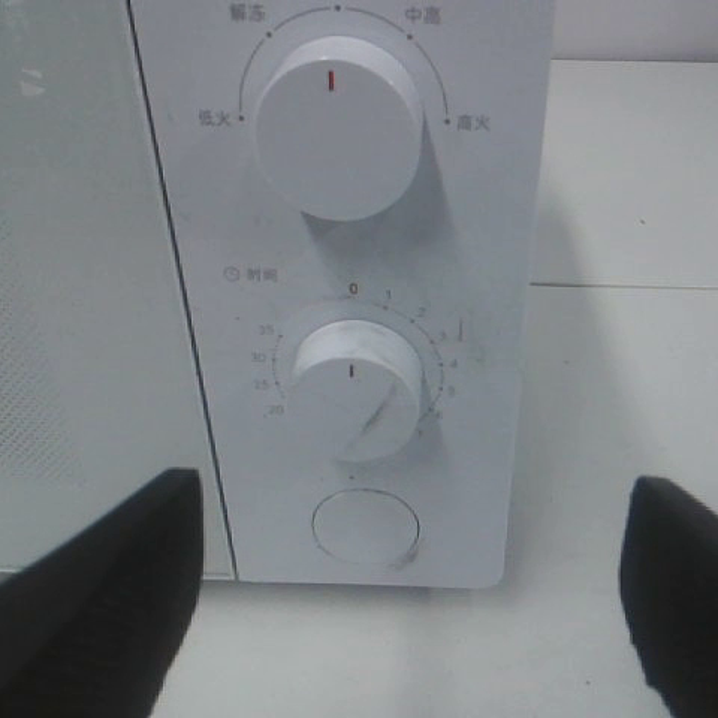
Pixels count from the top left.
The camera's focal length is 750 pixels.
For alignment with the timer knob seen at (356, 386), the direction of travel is left.
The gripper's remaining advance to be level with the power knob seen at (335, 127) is 6.4 centimeters.
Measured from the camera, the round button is 24.7 centimeters away.
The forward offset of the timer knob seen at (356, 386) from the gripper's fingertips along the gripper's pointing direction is 7.7 centimeters.
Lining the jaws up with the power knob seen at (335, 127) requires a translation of 1.7 centimeters left and 5.6 centimeters up.
